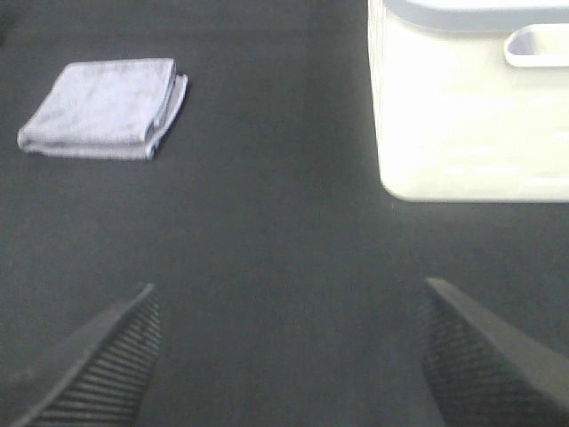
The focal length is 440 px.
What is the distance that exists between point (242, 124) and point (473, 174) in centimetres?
27.4

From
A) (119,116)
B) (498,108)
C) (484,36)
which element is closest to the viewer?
(484,36)

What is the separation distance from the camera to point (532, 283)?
15.44 inches

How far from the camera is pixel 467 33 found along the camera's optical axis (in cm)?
30.3

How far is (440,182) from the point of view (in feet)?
1.407

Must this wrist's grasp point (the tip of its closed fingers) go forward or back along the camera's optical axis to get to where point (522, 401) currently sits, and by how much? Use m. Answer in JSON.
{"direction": "back", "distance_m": 0.047}

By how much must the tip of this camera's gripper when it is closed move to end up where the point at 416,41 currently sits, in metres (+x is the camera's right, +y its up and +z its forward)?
(0.094, 0.144, 0.201)

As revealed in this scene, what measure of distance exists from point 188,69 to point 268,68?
0.115 m

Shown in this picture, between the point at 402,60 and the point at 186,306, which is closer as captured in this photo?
the point at 402,60

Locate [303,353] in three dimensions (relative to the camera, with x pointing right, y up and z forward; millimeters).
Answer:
(15, -127, 366)

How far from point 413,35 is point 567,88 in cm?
12.1

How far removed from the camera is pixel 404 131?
38.8 cm

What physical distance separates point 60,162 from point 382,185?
375 millimetres

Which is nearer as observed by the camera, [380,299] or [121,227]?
[380,299]

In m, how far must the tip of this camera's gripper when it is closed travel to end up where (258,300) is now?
0.286

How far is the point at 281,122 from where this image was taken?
0.551m

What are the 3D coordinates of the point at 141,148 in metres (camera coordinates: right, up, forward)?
(-0.168, 0.059, 0.526)

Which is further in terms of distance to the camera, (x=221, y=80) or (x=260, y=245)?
(x=221, y=80)

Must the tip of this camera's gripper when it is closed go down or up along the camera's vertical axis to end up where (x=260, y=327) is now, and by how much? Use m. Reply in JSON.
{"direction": "down", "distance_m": 0.080}

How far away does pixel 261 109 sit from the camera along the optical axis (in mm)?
569

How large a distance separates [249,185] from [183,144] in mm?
109

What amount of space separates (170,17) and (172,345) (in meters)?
0.557

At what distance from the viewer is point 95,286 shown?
42.0 cm

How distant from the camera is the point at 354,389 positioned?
34.6 centimetres

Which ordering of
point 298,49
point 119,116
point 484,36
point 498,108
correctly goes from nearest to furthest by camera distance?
1. point 484,36
2. point 498,108
3. point 119,116
4. point 298,49

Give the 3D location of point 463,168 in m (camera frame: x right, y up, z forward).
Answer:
(0.164, 0.027, 0.410)

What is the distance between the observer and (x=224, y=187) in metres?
0.488
